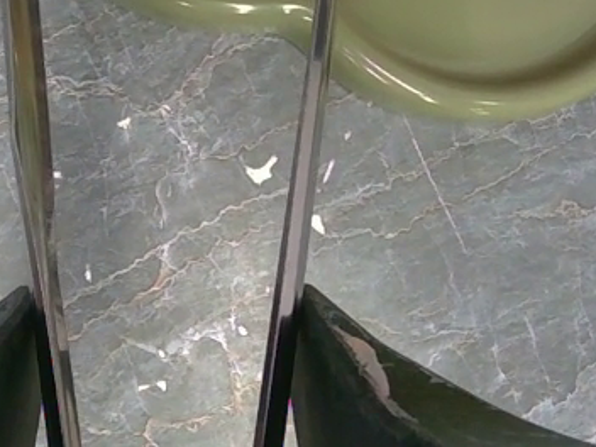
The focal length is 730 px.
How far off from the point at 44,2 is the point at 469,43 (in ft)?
0.446

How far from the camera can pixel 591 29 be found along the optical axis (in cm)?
25.9

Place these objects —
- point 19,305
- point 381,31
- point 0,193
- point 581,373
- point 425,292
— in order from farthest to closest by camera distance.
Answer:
point 581,373 > point 425,292 > point 381,31 > point 0,193 > point 19,305

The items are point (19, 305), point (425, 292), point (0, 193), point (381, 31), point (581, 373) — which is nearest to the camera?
point (19, 305)

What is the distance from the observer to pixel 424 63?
0.242 meters

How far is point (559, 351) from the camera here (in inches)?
11.01

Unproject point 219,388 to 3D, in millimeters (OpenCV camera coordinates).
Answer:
(-26, 54, 239)

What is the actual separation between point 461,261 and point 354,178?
0.049 meters

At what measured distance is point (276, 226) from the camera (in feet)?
0.786

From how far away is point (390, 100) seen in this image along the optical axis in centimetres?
23.9

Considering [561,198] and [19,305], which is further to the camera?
[561,198]

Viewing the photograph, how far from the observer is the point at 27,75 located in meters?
0.209

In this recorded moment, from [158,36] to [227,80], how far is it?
0.026 metres

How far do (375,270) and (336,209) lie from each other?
0.082 feet

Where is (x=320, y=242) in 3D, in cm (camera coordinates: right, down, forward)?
(0.6, 0.6, 24.5)

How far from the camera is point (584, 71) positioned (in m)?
0.253

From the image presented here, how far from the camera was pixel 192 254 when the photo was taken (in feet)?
0.758

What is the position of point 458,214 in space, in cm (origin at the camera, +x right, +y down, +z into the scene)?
(5.3, -0.3, 26.1)

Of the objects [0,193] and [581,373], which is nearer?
[0,193]

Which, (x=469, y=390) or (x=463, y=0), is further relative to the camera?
(x=469, y=390)

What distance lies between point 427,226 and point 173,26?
0.108 m

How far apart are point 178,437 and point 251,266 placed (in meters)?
0.061

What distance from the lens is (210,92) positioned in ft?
0.747
